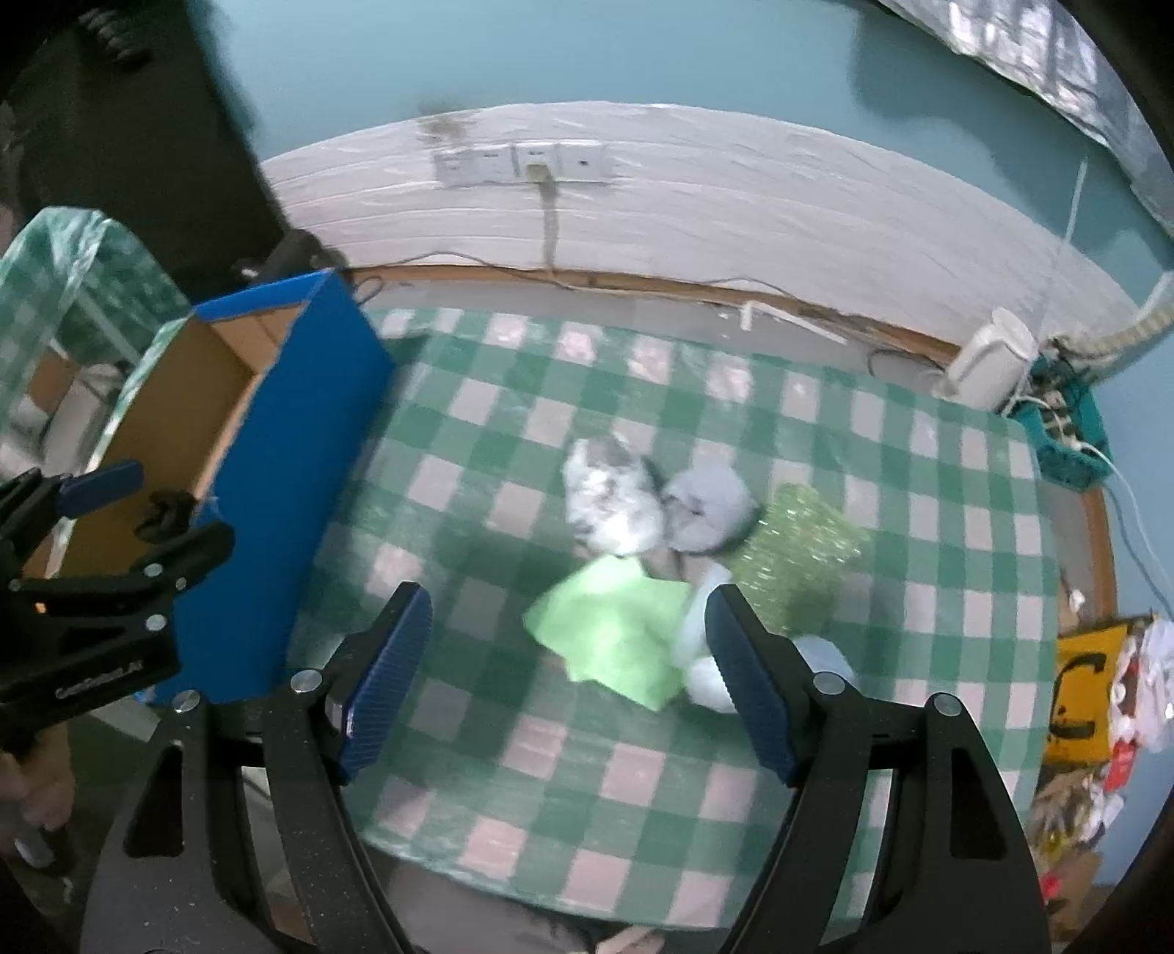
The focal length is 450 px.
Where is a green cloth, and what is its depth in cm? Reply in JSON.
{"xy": [613, 621], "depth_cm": 23.8}
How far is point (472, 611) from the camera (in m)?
0.274
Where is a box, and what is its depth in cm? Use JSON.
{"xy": [250, 405], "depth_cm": 21.6}
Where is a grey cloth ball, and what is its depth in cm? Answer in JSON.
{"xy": [711, 508], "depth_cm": 24.1}
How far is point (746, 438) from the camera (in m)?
0.310
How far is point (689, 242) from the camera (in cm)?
77.3
